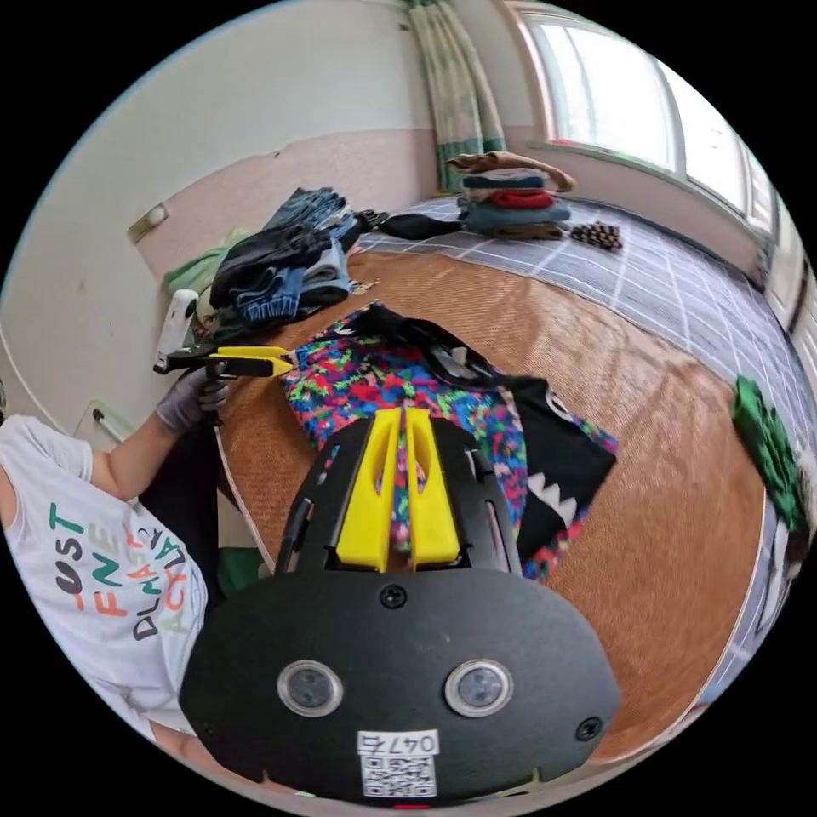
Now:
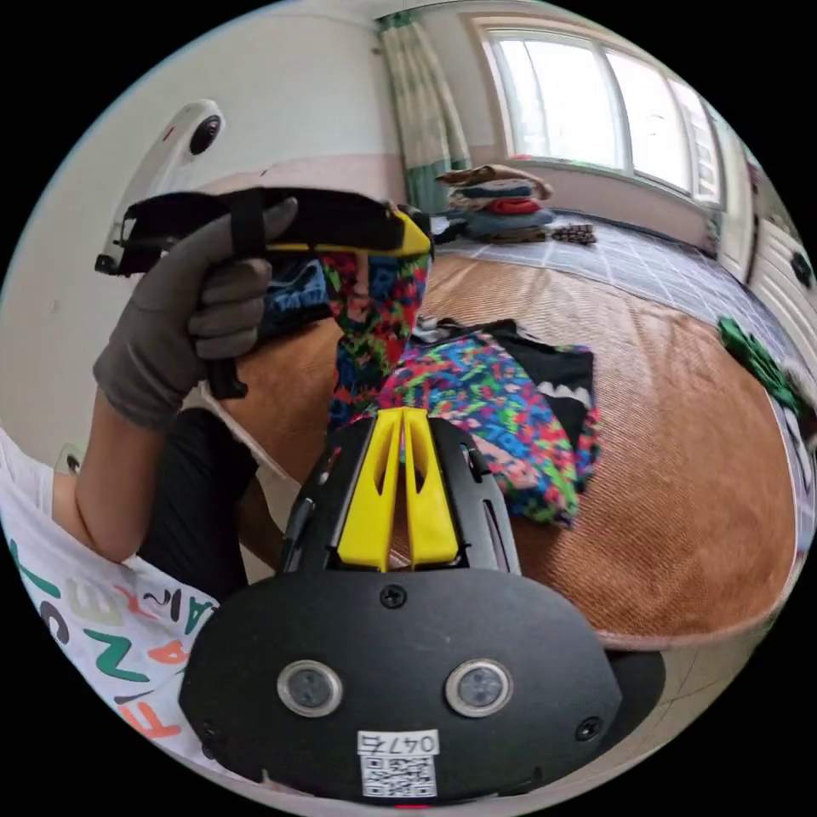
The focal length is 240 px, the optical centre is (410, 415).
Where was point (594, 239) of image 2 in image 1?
[620, 244]
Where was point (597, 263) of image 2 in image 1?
[609, 275]
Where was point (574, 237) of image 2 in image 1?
[596, 239]
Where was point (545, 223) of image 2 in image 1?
[561, 219]
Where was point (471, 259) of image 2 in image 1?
[456, 259]
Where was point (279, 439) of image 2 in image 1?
[224, 443]
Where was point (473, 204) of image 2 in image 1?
[474, 195]
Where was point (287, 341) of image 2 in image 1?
[256, 345]
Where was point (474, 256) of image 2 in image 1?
[461, 256]
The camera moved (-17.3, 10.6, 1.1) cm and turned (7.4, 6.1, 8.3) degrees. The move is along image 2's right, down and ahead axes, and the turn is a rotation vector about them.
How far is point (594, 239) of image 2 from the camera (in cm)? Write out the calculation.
Same point in image 1: (620, 244)
Lens distortion: too large to triangulate
Depth by eye ≈ 63.7 cm
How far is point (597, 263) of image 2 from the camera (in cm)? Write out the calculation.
Same point in image 1: (609, 275)
Lens distortion: too large to triangulate
Depth by eye ≈ 53.3 cm
